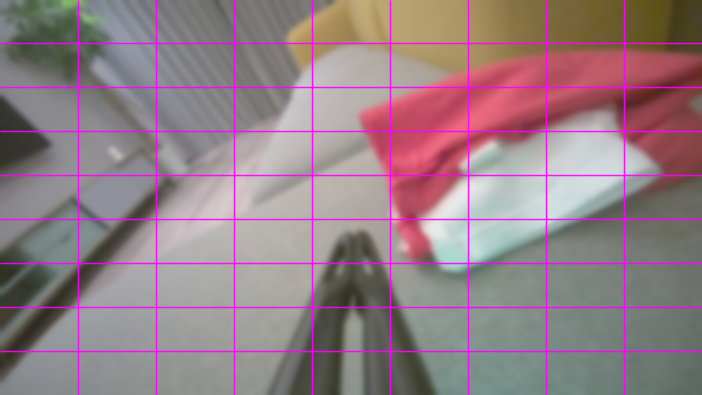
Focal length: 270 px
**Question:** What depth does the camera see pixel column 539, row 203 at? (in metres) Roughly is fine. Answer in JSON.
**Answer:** {"estimate_m": 0.16}

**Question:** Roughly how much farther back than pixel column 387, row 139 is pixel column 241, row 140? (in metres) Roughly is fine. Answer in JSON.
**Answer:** {"estimate_m": 2.89}

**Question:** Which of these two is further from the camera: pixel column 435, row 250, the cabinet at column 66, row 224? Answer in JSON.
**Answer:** {"estimate": "cabinet at column 66, row 224"}

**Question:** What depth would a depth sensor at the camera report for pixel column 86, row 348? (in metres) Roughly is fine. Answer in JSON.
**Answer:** {"estimate_m": 0.31}

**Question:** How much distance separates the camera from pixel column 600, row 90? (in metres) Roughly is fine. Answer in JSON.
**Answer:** {"estimate_m": 0.15}

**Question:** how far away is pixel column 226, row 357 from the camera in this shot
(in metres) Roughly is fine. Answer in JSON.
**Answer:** {"estimate_m": 0.20}

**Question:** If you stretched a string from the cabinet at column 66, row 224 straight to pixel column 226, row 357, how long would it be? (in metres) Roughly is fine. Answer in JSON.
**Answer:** {"estimate_m": 2.38}

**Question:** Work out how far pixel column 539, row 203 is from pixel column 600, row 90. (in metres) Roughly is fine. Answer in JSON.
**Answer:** {"estimate_m": 0.08}

